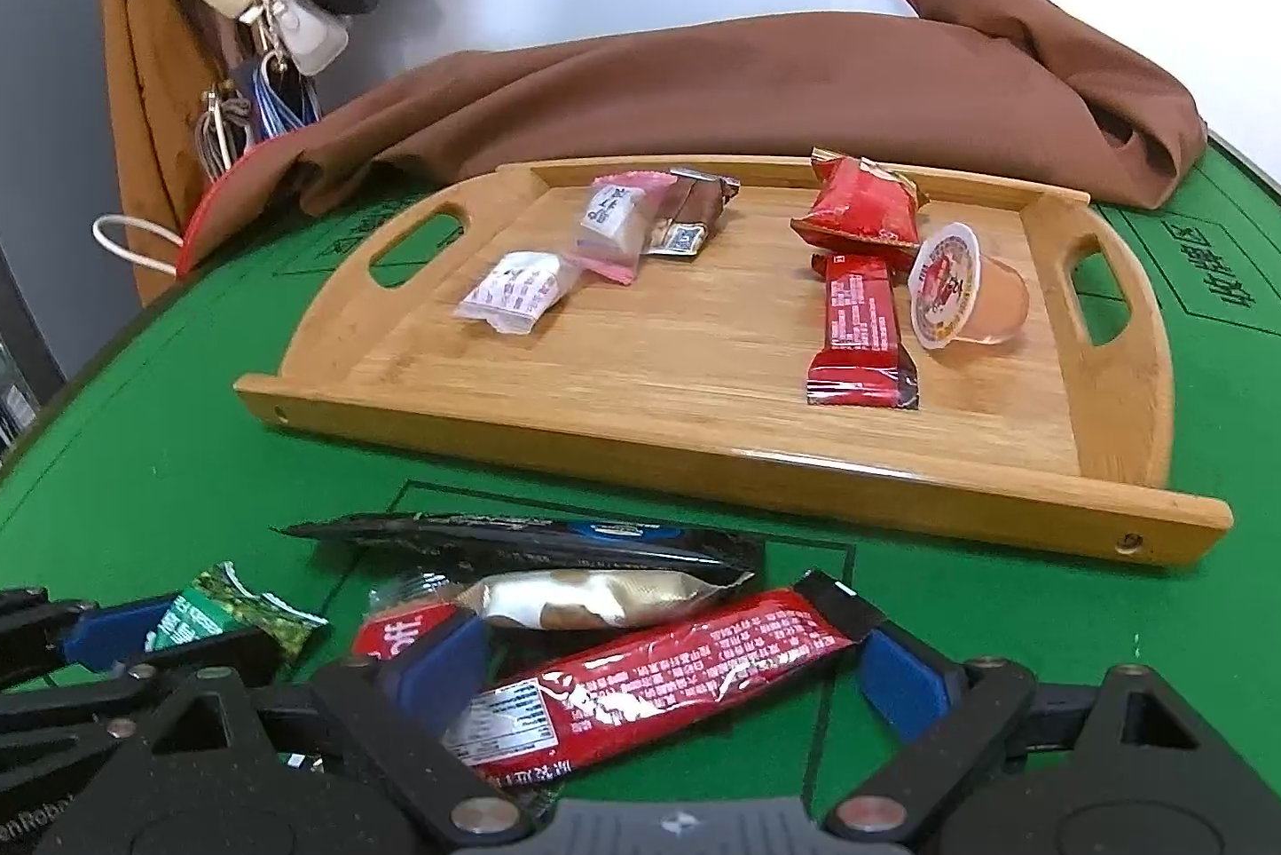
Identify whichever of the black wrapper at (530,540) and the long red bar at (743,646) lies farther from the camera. The black wrapper, it's more distant.
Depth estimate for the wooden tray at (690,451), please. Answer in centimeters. About 18 cm from the camera.
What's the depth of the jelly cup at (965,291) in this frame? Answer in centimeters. Roughly 20 cm.
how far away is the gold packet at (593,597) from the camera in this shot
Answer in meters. It's about 0.14 m away.
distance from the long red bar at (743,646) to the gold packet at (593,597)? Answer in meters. The distance is about 0.03 m.
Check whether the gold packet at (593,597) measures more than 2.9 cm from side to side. no
